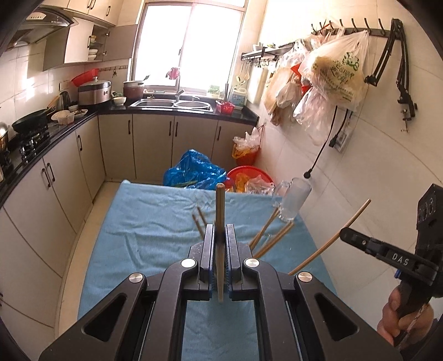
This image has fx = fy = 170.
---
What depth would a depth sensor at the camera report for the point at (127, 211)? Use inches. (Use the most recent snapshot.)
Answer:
Depth: 18.8 inches.
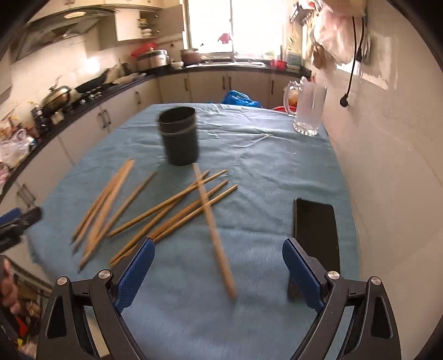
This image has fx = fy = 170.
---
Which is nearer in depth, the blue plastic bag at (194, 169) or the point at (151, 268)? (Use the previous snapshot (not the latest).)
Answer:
It's the point at (151, 268).
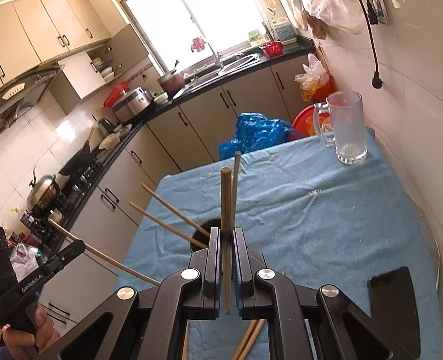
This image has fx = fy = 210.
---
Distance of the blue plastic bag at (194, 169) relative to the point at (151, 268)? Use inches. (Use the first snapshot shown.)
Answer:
I'd say 26.2 inches.
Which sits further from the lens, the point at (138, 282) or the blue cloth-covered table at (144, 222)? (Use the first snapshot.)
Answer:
The farther one is the blue cloth-covered table at (144, 222).
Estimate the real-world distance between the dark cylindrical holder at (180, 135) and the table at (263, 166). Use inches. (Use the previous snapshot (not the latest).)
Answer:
About 6.7 inches.
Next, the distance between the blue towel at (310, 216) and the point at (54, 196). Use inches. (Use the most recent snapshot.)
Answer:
Around 52.6 inches, point to point.
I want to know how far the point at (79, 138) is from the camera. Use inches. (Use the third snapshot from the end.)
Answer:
I'd estimate 35.9 inches.
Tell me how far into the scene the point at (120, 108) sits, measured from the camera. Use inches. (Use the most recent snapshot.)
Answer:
Approximately 59.7 inches.
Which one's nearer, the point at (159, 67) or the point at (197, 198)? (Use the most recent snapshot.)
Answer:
The point at (197, 198), it seems.
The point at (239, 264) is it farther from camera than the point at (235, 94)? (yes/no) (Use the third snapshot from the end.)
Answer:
No
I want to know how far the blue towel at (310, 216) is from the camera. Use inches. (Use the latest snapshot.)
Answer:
Close to 14.7 inches.
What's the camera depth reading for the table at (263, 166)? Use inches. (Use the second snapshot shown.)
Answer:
The depth is 13.0 inches.
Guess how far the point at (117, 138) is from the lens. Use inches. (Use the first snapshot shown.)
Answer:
About 51.1 inches from the camera.
